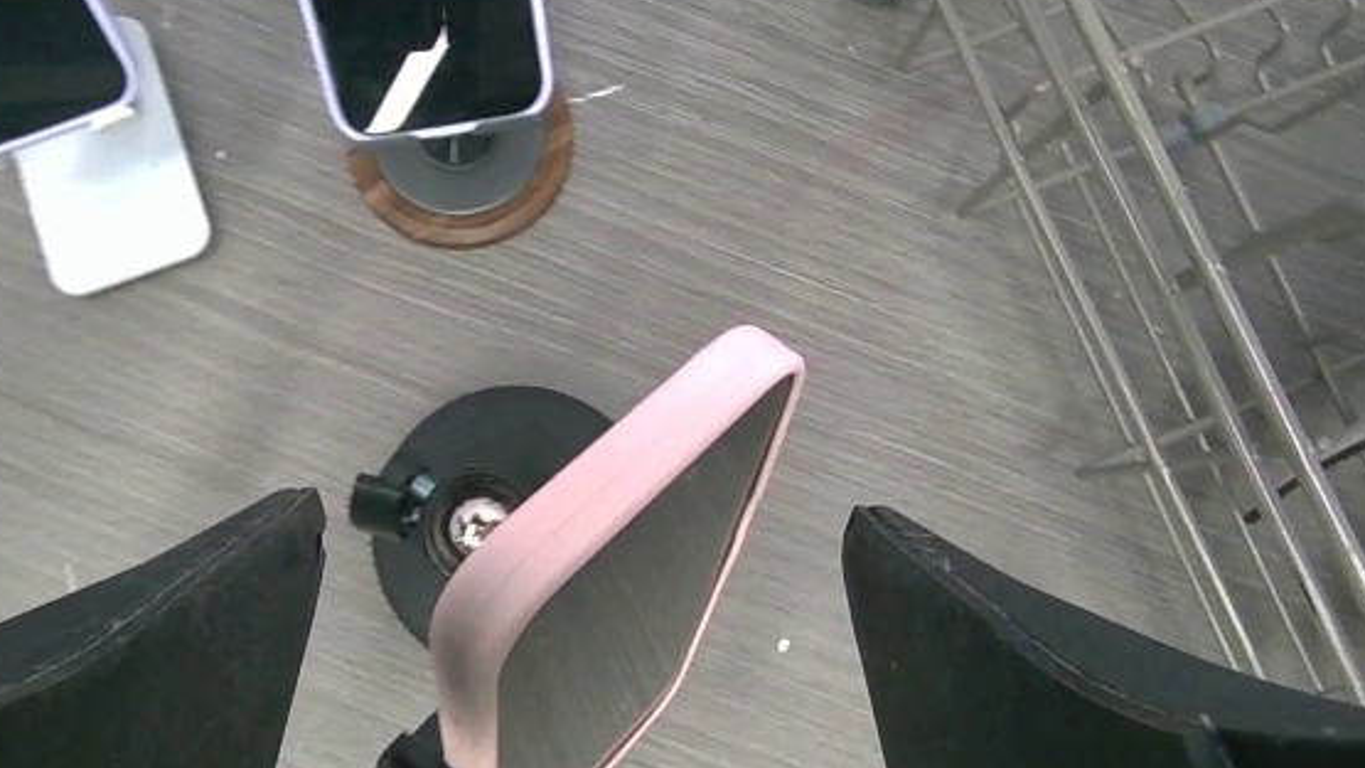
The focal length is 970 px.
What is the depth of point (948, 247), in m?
0.402
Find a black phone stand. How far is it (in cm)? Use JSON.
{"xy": [490, 446], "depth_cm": 37.1}
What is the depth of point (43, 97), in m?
0.324
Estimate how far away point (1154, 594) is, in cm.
38.4
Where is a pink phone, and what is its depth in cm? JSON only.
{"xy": [569, 626], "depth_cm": 14.0}
